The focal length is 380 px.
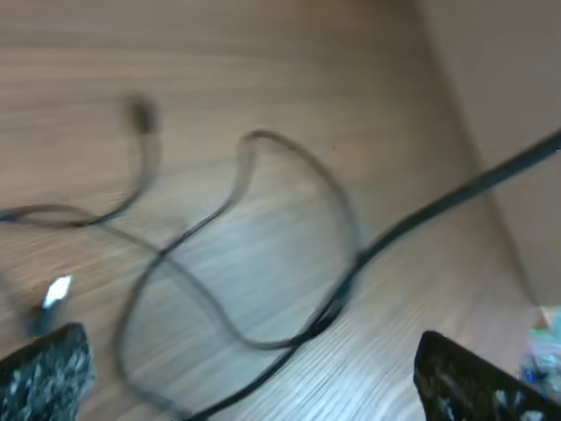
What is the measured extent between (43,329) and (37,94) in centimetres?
14.3

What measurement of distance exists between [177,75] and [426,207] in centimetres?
39.3

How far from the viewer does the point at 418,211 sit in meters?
0.532

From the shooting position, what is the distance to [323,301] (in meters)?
0.360

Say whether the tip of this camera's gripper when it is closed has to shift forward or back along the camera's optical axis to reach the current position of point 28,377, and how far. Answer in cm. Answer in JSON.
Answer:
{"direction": "back", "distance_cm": 2.8}

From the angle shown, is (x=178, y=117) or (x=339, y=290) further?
(x=339, y=290)

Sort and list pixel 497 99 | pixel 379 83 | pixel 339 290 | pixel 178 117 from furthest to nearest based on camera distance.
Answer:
pixel 497 99 → pixel 379 83 → pixel 339 290 → pixel 178 117

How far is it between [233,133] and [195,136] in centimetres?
4.0

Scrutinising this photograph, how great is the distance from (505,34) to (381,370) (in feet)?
2.215

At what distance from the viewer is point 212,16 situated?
0.356 meters

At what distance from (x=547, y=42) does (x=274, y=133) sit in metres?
0.617

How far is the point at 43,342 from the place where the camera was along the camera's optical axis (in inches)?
2.95

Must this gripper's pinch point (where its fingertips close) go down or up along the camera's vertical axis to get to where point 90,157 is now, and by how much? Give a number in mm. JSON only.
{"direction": "up", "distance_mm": 69}

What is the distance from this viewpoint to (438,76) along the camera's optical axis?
752mm

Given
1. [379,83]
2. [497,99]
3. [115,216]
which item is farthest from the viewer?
[497,99]

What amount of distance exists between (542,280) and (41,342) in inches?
36.08

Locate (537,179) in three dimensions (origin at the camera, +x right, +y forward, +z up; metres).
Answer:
(0.489, 0.750, 0.059)

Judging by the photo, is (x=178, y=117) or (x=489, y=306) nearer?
(x=178, y=117)

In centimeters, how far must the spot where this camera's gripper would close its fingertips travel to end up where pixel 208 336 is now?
18.7

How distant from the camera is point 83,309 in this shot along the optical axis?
0.705 ft

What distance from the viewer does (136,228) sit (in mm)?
251

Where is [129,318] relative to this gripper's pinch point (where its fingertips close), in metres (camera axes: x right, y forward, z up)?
(-0.088, 0.137, -0.034)

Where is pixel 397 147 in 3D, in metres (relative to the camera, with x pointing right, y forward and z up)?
(0.166, 0.550, 0.089)

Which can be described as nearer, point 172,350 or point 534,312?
point 172,350

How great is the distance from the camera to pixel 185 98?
308 mm

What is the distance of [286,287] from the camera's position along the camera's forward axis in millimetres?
332

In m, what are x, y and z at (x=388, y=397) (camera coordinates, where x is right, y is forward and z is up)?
(0.110, 0.392, -0.191)
